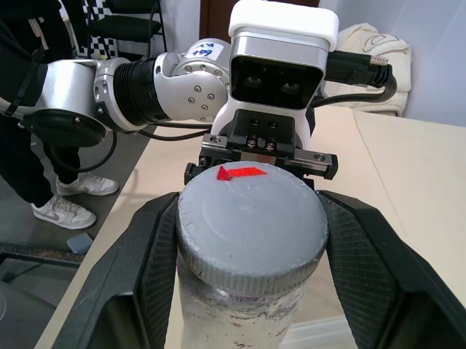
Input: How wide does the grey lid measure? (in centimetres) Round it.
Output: 4 cm or so.
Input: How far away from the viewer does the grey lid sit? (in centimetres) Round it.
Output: The depth is 8 cm.
